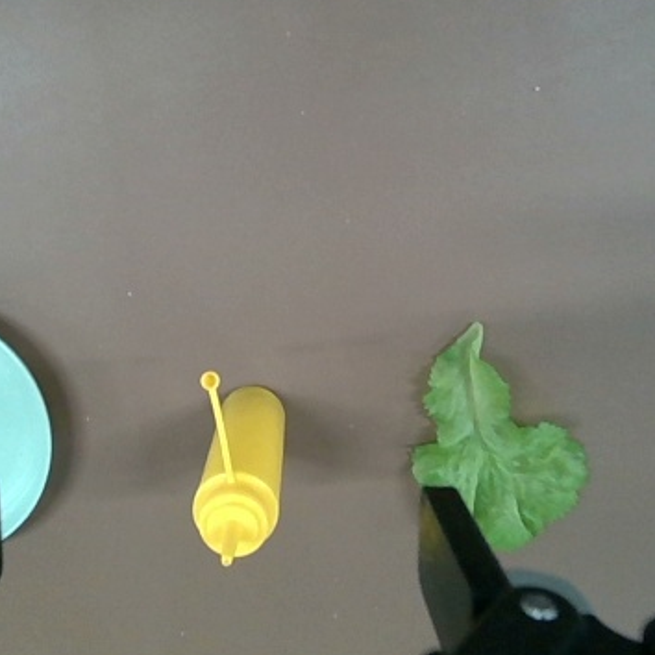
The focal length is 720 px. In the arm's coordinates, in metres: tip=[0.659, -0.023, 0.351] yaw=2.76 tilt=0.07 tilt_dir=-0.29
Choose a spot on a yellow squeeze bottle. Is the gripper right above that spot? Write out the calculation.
Yellow squeeze bottle: at (235, 502)
Going straight down, the gripper lands at: (275, 265)
Error right in the picture ≈ -0.017 m
Error up in the picture ≈ -0.106 m
Picture right, in the arm's axes = (cos(yaw), sin(yaw)) = (cos(2.76), sin(2.76)) = (-0.928, 0.372)
Picture up, in the arm's axes = (-sin(yaw), cos(yaw)) = (-0.372, -0.928)
Move = error right × picture right + error up × picture up = -0.017 × (-0.928, 0.372) + (-0.106) × (-0.372, -0.928) = (0.055, 0.092) m
Goal = tip + move = (0.659, -0.023) + (0.055, 0.092) = (0.714, 0.069) m
Length of the move = √(0.055² + 0.092²) = 0.107 m
Lined up (within 0.02 m)? 0.107 ≥ 0.02, so no
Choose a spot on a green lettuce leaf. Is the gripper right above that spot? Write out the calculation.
Green lettuce leaf: at (520, 478)
Going straight down, the gripper lands at: (275, 265)
Error right in the picture ≈ 0.177 m
Error up in the picture ≈ -0.155 m
Picture right, in the arm's axes = (cos(yaw), sin(yaw)) = (cos(2.76), sin(2.76)) = (-0.928, 0.372)
Picture up, in the arm's axes = (-sin(yaw), cos(yaw)) = (-0.372, -0.928)
Move = error right × picture right + error up × picture up = 0.177 × (-0.928, 0.372) + (-0.155) × (-0.372, -0.928) = (-0.107, 0.210) m
Goal = tip + move = (0.659, -0.023) + (-0.107, 0.210) = (0.552, 0.187) m
Length of the move = √((-0.107)² + 0.210²) = 0.236 m
Lined up (within 0.02 m)? 0.236 ≥ 0.02, so no
